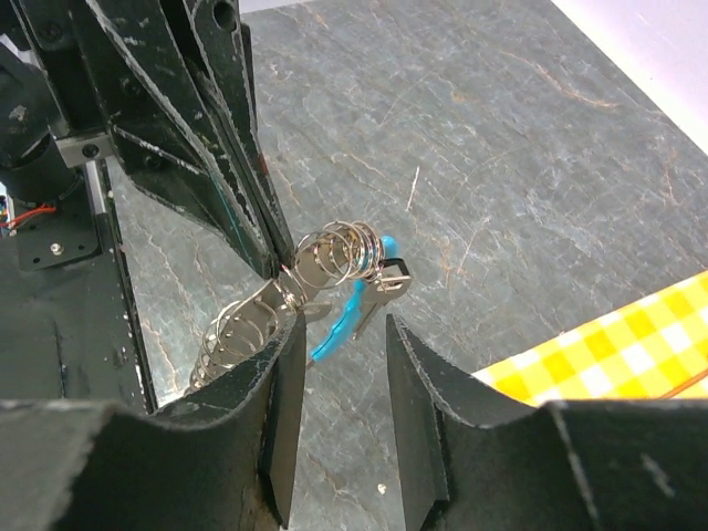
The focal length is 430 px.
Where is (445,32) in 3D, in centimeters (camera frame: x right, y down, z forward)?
(13.8, -34.5, 63.3)

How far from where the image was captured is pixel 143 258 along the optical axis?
0.426 m

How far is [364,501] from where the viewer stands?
339mm

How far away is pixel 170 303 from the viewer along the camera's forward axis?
0.406 m

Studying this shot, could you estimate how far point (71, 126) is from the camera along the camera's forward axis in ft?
0.531

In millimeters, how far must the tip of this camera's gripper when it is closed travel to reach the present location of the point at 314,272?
24

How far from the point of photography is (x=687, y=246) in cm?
48.0

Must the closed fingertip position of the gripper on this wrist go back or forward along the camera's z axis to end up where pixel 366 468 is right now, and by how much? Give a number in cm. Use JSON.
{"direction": "forward", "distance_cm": 20.2}

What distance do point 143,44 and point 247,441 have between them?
0.377 feet

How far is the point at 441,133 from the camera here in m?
0.535

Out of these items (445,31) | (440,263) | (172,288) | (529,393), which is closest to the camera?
(529,393)

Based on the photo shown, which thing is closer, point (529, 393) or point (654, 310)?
point (529, 393)

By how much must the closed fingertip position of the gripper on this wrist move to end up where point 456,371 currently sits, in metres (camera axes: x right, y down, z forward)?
(0.025, 0.003, -0.053)

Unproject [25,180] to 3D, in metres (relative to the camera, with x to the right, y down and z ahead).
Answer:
(-0.304, -0.080, 0.398)

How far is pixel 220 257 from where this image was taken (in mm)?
432

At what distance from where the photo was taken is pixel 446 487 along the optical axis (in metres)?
0.063

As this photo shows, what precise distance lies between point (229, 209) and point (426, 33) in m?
0.603

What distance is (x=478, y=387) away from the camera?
0.087m

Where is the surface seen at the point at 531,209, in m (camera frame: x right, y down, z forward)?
(0.203, -0.065, 0.488)

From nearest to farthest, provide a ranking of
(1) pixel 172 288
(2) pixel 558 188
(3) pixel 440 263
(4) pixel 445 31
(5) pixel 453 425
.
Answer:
(5) pixel 453 425 → (1) pixel 172 288 → (3) pixel 440 263 → (2) pixel 558 188 → (4) pixel 445 31

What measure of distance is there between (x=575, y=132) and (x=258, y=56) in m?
0.429

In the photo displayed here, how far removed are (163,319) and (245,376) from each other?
34.1 centimetres

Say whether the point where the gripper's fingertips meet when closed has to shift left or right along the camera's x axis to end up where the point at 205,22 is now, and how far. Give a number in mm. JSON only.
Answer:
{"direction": "left", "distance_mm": 43}

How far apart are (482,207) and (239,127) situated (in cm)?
39.4

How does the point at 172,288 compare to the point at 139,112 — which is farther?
the point at 172,288

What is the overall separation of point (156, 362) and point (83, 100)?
0.897ft
